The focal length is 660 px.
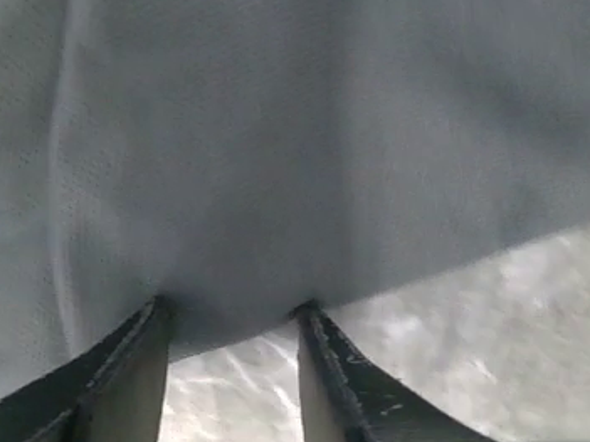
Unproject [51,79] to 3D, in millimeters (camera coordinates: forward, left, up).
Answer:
(124, 47, 27)

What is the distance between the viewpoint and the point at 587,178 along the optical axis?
0.137 meters

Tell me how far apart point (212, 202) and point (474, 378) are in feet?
0.256

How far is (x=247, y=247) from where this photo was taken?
0.466ft

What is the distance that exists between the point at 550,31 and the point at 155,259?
9.0cm

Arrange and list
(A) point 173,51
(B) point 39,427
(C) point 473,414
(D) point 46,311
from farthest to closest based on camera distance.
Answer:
(C) point 473,414
(D) point 46,311
(A) point 173,51
(B) point 39,427

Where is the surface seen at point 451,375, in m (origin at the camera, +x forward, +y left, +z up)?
(0.161, -0.038, -0.038)

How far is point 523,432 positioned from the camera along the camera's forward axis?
6.70 inches

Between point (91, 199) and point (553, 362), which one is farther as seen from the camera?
point (553, 362)

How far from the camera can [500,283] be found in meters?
0.148

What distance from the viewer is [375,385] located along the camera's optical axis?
9.5cm

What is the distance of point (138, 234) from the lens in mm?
139

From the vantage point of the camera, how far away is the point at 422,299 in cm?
15.0

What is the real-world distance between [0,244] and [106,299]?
2.6cm

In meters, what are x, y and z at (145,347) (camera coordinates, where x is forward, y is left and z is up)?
(0.116, 0.027, -0.023)

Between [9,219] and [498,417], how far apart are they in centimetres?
12.7

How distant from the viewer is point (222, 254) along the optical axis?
0.142 metres

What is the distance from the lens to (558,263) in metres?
0.146

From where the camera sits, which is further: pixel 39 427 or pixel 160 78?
pixel 160 78

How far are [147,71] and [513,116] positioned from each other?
71 millimetres

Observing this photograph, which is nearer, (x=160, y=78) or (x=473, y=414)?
(x=160, y=78)

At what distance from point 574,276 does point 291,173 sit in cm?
6.7

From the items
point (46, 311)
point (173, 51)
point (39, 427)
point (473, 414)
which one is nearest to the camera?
point (39, 427)
